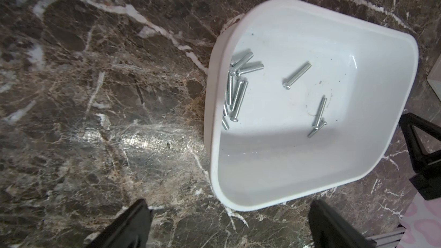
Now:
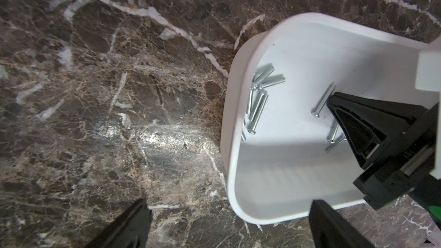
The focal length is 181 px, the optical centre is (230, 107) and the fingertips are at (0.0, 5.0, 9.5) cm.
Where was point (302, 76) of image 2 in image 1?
[281, 65]
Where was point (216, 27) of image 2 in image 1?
[197, 26]
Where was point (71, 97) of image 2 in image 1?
[43, 98]
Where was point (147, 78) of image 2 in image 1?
[127, 77]
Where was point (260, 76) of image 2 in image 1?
[239, 62]
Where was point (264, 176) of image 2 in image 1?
[249, 165]
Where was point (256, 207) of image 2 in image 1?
[241, 195]
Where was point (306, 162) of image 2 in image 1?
[290, 149]
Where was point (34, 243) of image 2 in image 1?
out of view
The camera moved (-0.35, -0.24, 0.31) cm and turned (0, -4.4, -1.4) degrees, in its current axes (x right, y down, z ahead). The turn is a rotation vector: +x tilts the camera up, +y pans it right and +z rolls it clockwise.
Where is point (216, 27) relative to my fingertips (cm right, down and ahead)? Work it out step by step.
Same point in image 1: (197, 26)
Lens distortion: small
Without the rotation = (197, 26) rotated by (0, 4.4, 1.4) degrees = (213, 26)
Disparity in x = 213 - 216 = -3 px, too small to triangulate
Estimated depth ≈ 16.0 cm
Right of the camera ≈ -1.2 cm
Down from the camera ≈ -6.6 cm
Offset = (right, down, depth) - fingertips = (-1.2, -6.6, 16.0) - (0.0, 5.0, 9.5) = (-1.2, -11.6, 6.5) cm
Between the fingers? no
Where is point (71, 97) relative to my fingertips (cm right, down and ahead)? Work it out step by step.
Same point in image 1: (43, 98)
Lens distortion: small
Without the rotation = (43, 98) rotated by (0, 4.4, 1.4) degrees = (70, 95)
Disparity in y = 95 - 97 = -2 px, too small to triangulate
Estimated depth ≈ 14.0 cm
Right of the camera = (x - centre x) * depth / focal length = (71 - 230) * 14.0 / 181 = -12.3 cm
Down from the camera = (y - centre y) * depth / focal length = (97 - 107) * 14.0 / 181 = -0.8 cm
Offset = (right, down, depth) - fingertips = (-12.3, -0.8, 14.0) - (0.0, 5.0, 9.5) = (-12.3, -5.8, 4.5) cm
Between the fingers? no
